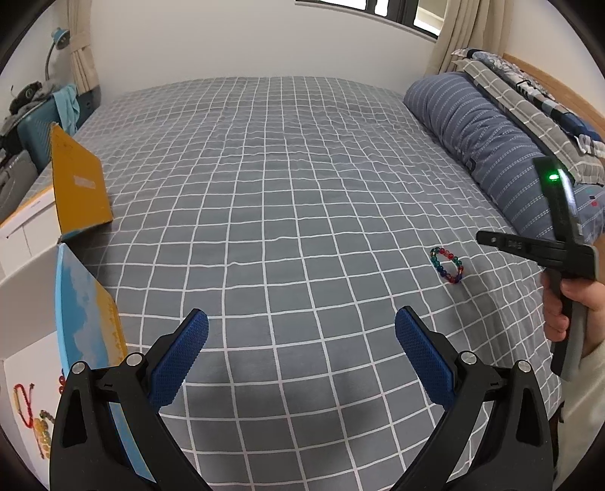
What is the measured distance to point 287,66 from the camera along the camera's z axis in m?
0.78

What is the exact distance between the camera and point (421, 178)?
487 millimetres

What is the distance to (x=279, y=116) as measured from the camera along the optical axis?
0.62 metres

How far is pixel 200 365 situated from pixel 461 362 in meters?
0.22

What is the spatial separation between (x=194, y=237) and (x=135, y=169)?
0.30m

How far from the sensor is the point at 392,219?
0.37 m

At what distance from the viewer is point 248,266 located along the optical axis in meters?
0.28

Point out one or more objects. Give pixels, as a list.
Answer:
- open box [23, 363]

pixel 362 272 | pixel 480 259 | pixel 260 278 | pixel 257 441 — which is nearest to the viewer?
pixel 257 441

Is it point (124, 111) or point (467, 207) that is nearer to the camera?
point (467, 207)

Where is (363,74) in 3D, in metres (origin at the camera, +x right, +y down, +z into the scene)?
(0.290, -0.804, 0.829)

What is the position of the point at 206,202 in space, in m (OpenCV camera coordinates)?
(-0.153, -0.074, 0.349)

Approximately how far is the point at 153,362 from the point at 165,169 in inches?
18.34

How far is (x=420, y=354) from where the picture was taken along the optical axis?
8.0cm

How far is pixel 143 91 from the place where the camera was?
67.1cm

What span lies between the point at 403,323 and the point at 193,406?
20.1cm

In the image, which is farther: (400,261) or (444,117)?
(444,117)

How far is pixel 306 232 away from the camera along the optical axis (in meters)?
0.33
